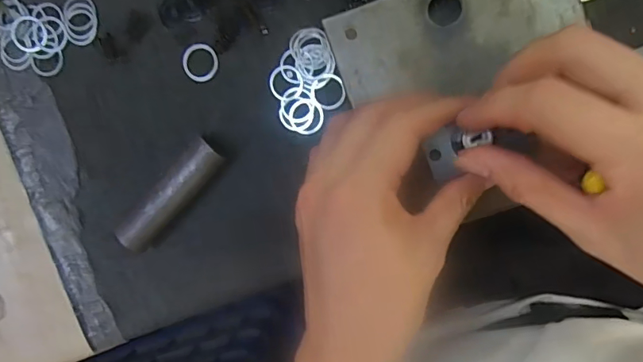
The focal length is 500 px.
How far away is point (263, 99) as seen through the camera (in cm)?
34.4

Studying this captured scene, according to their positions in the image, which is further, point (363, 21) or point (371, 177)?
point (363, 21)

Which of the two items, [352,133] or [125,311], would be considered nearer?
[352,133]

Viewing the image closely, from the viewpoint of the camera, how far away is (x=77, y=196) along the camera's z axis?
0.372 metres

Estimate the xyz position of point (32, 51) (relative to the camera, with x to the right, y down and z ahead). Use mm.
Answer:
(-211, -95, 365)

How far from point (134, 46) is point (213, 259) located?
0.164 metres

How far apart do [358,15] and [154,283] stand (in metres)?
0.240

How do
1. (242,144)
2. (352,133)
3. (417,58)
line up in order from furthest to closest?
(242,144) > (417,58) > (352,133)

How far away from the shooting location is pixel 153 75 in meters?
0.355

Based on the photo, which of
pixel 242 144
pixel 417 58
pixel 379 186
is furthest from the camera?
pixel 242 144

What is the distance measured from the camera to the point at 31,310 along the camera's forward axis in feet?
1.250

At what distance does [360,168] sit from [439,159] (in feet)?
0.180

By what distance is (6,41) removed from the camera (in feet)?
1.203

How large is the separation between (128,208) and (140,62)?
0.349ft

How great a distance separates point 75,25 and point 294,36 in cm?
16.4

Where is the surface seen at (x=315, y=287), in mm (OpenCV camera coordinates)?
(-3, 54, 253)

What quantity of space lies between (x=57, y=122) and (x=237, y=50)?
14.8 centimetres

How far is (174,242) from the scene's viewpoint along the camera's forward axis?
368mm

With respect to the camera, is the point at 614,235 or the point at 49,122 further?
the point at 49,122

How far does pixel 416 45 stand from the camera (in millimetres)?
307

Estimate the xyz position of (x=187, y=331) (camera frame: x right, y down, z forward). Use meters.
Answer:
(-0.249, 0.280, 0.929)

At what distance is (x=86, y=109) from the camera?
1.196ft

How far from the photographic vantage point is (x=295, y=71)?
34.0cm
